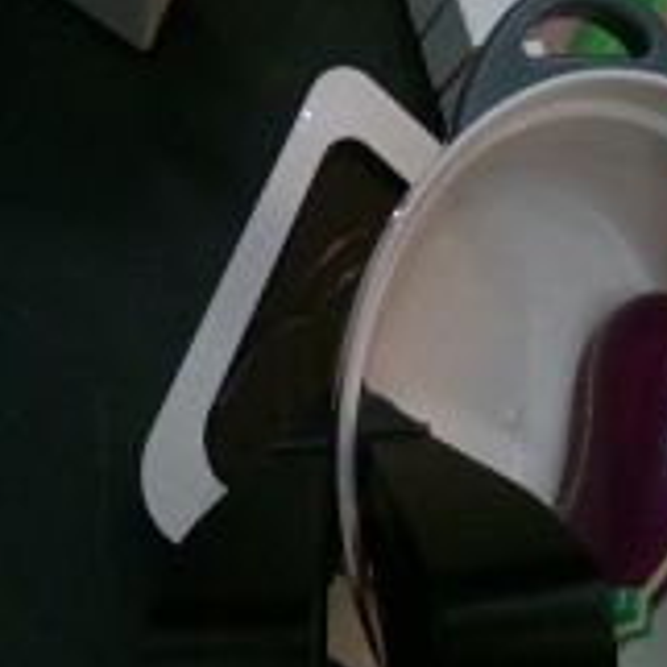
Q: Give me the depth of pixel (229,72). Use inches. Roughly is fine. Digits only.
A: 9
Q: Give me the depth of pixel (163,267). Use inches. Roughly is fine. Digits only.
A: 9
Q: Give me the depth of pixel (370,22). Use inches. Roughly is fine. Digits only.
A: 10
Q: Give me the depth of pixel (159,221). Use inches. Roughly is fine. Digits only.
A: 9
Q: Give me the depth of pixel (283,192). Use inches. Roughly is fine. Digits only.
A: 8
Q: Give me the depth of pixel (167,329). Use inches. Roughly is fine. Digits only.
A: 9
